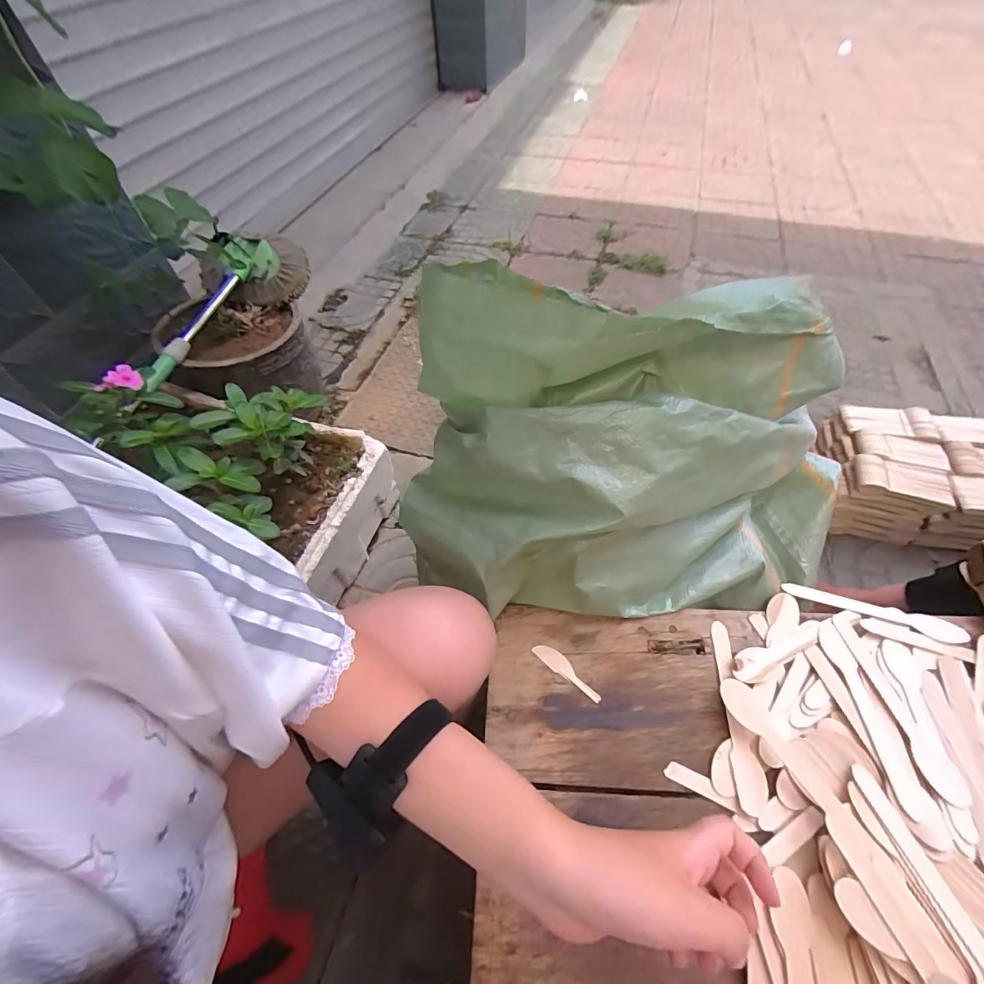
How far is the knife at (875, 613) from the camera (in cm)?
44.9
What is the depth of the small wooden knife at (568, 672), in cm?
42.6
